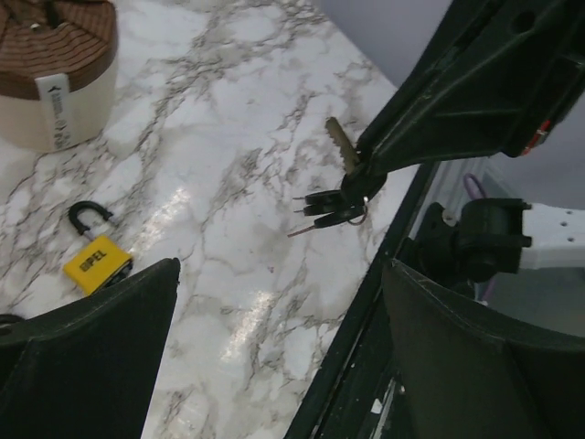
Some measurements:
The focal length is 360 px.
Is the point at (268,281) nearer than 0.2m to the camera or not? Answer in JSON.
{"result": false}
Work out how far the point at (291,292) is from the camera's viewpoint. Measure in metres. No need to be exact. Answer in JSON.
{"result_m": 0.41}
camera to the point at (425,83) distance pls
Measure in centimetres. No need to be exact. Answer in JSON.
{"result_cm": 15}
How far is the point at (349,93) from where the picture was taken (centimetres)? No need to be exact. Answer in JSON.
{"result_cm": 56}
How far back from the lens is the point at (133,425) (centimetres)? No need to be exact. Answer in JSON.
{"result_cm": 11}
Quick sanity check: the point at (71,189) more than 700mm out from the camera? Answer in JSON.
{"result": false}
